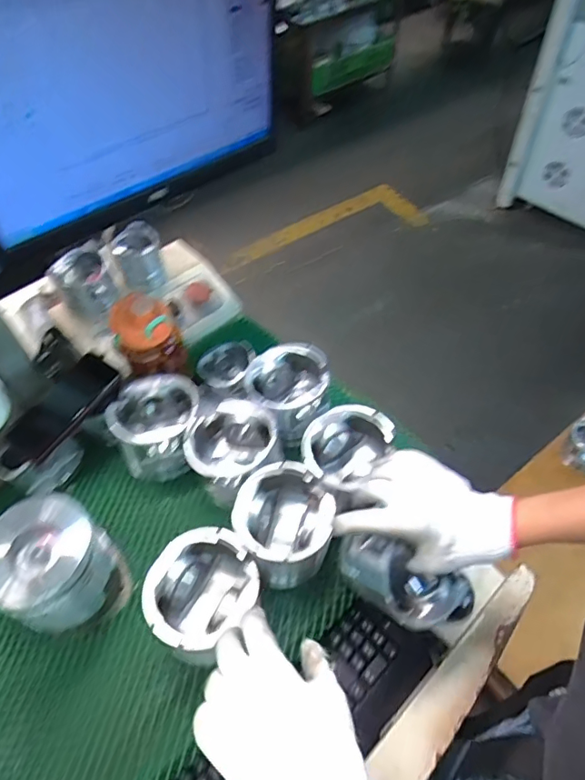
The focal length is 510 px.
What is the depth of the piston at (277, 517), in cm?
58.9
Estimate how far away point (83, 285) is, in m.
0.774
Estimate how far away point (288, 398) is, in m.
0.664
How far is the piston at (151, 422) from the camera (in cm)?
69.5
